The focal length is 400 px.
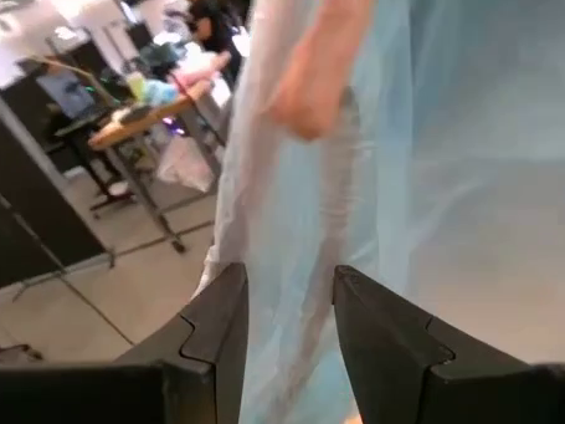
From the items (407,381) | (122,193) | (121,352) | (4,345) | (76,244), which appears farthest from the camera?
(122,193)

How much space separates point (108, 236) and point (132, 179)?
1.511 meters

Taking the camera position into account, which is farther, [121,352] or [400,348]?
[121,352]

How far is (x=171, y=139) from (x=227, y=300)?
3.047 metres

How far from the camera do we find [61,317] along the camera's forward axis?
9.837 ft

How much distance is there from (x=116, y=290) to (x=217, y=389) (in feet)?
10.715

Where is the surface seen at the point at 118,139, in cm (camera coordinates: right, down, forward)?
(-103.5, -45.5, 248.6)

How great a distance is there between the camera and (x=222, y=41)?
3.456 m

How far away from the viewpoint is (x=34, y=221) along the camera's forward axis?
3304 mm

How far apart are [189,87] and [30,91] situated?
6.975 feet

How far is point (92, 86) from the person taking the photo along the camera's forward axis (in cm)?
393.2

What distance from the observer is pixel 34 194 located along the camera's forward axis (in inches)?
125.67

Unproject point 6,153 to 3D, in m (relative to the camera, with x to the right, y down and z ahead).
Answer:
(-2.150, -0.456, 3.013)

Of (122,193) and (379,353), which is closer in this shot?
(379,353)

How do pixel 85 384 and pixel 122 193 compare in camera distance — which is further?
pixel 122 193

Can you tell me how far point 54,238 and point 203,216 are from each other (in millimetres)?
1326

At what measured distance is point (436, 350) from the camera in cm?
6.3

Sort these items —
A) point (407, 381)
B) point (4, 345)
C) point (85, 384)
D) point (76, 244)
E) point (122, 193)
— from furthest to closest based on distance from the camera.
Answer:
1. point (122, 193)
2. point (76, 244)
3. point (4, 345)
4. point (407, 381)
5. point (85, 384)

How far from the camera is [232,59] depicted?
3.431 m

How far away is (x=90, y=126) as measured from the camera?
153.21 inches

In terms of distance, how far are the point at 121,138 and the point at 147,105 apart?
267mm

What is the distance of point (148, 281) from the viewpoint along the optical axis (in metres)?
2.925

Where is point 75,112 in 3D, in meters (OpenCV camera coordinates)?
(-2.056, -0.986, 3.876)
